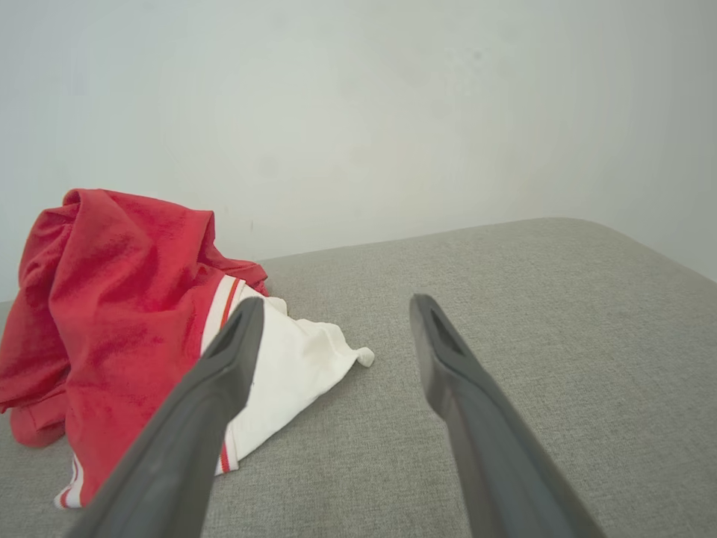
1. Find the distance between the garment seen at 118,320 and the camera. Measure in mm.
216 mm.
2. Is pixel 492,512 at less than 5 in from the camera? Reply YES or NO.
YES.
